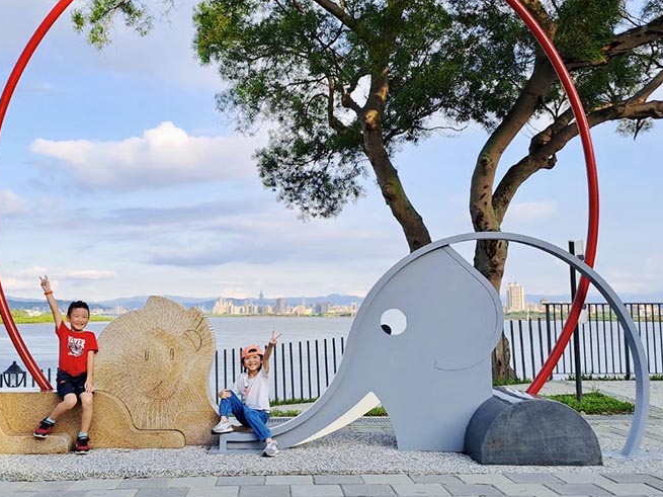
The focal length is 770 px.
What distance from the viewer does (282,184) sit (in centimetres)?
1350

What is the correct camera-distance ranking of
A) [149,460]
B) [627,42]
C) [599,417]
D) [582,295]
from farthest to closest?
1. [627,42]
2. [599,417]
3. [582,295]
4. [149,460]

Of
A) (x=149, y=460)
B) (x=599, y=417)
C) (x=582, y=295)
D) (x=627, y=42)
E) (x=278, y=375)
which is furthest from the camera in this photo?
(x=278, y=375)

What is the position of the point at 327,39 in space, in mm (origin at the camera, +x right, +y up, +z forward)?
(-68, 3153, 11633)

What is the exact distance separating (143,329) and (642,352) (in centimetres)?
418

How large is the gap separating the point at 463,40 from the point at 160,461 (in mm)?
8200

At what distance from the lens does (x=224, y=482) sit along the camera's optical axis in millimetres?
5393

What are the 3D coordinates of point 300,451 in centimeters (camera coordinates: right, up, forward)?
(-26, -169, 636)

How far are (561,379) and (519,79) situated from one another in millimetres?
5767

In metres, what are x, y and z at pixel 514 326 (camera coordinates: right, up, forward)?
(3.68, -1.58, 15.81)

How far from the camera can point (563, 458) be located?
6.02 metres

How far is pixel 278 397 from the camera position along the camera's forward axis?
1363 centimetres

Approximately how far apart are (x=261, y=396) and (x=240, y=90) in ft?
23.1

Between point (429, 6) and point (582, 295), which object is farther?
point (429, 6)

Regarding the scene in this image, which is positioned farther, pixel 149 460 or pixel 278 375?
pixel 278 375

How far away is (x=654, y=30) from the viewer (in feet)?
36.4

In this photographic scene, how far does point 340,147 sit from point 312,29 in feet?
7.72

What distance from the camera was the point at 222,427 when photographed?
6427 millimetres

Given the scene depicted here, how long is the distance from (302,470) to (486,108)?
8556 millimetres

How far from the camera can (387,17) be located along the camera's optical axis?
10.5 meters

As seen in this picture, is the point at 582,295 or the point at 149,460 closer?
the point at 149,460

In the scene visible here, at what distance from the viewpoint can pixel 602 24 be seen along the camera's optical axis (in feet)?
34.4

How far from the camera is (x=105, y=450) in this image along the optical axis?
631cm
